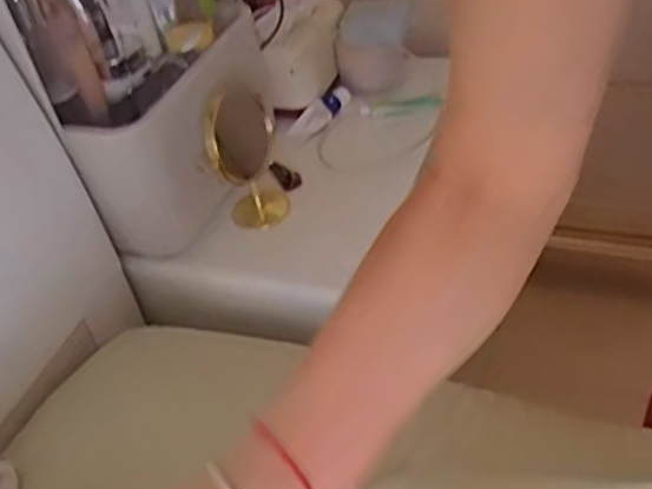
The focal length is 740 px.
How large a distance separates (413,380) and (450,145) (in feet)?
0.40

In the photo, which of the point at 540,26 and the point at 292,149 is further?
the point at 292,149

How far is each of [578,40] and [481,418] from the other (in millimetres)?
376

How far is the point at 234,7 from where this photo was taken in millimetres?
897

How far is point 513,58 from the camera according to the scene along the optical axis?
33.6 cm

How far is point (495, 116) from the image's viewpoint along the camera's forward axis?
35.8cm

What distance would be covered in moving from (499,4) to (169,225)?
523mm

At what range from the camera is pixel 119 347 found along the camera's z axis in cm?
74.1

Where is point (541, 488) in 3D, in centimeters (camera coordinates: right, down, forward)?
(16.2, 18.4, 56.3)

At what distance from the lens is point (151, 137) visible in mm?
720

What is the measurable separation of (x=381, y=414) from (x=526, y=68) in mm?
182

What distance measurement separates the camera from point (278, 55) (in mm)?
940

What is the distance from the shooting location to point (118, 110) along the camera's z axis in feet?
2.47

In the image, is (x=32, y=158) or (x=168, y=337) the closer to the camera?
(x=168, y=337)

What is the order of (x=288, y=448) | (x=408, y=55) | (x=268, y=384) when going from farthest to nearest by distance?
1. (x=408, y=55)
2. (x=268, y=384)
3. (x=288, y=448)

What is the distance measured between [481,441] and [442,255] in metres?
0.27

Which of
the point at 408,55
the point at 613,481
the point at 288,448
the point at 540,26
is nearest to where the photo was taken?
the point at 540,26

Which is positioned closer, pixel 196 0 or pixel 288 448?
pixel 288 448

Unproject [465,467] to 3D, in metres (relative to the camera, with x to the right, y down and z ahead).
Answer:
(0.108, 0.174, 0.580)

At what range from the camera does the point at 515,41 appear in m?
0.33

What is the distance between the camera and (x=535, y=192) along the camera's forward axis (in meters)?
0.39

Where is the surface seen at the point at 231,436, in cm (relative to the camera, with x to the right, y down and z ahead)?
(-9.1, 18.5, 70.4)

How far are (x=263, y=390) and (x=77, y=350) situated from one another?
0.654ft
